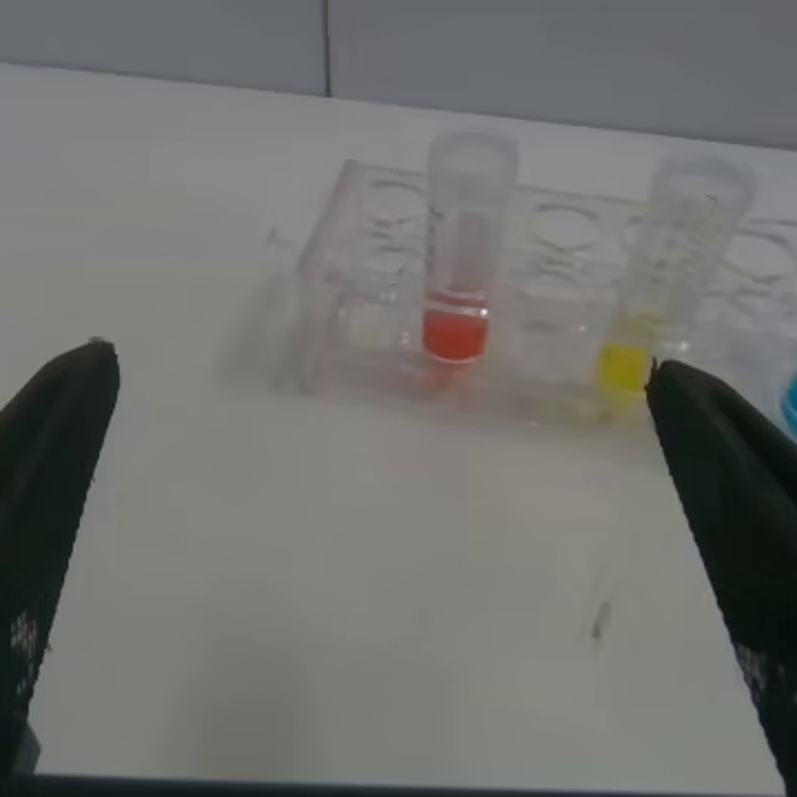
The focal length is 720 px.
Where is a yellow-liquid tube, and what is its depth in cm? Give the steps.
Pixel: (660, 288)
Edges: (628, 269), (699, 305)
Apparent span = √((699 - 628)² + (305 - 269)²) = 80 px
Physical span ≈ 2.8 cm
Distance from the camera = focal length · physical span / apparent span = 720 · 2.8 / 80 = 25.2 cm
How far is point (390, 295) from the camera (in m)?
0.334
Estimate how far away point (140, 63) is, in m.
0.516
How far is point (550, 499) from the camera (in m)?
0.294
